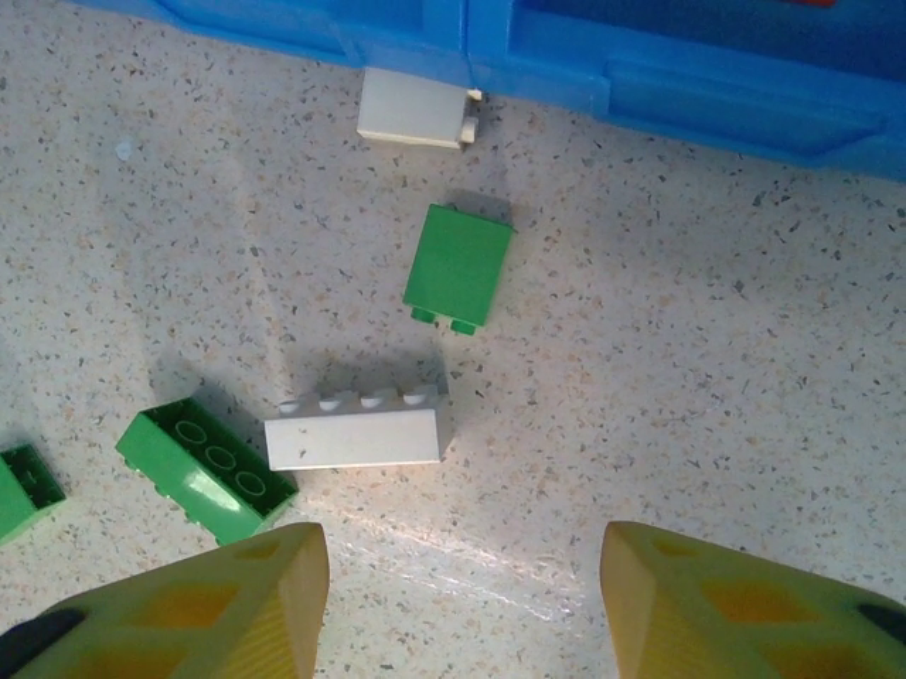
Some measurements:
Question: Would sliding the green plastic lego brick at (196,463) a little rightward in the image bring it nearer to the sorted green brick at (30,491)?
Answer: no

Question: Does a leftward nudge carry the green plastic lego brick at (196,463) toward the centre or away from the centre of the image?
Answer: away from the centre

